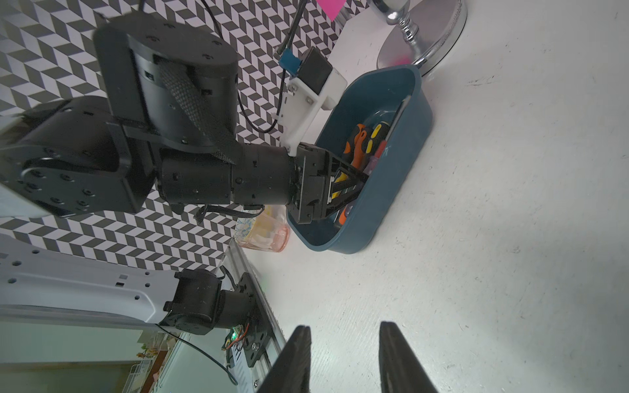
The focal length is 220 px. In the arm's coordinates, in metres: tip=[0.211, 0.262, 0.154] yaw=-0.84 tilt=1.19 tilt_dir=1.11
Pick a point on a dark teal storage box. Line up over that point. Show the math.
Dark teal storage box: pixel (372, 97)
Where the gripper would land: (457, 346)
Offset right in the picture: about -0.023 m
Offset up in the picture: about 0.317 m
Picture right, in the arm's axes = (cos(yaw), sin(yaw)) = (cos(-0.84), sin(-0.84)) = (0.667, -0.745)
Picture up, in the arm's axes = (-sin(yaw), cos(yaw)) = (0.745, 0.667)
Move = offset right * picture right + offset up * picture up = -0.023 * (0.667, -0.745) + 0.317 * (0.745, 0.667) = (0.221, 0.229) m
Target = tip + move = (0.211, 0.262) + (0.221, 0.229) = (0.432, 0.491) m
Length of the move = sqrt(0.221^2 + 0.229^2) = 0.318 m
Lined up to begin with (within 0.02 m)? 0.318 >= 0.02, so no
